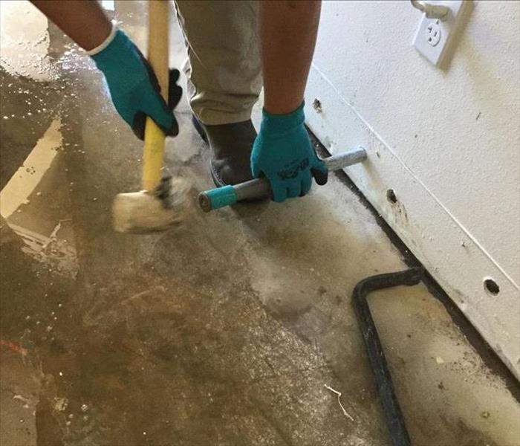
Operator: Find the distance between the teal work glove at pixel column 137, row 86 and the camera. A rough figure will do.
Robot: approx. 5 feet
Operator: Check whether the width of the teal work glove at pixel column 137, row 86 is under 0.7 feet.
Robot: yes
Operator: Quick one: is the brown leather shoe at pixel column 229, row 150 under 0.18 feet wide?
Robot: no
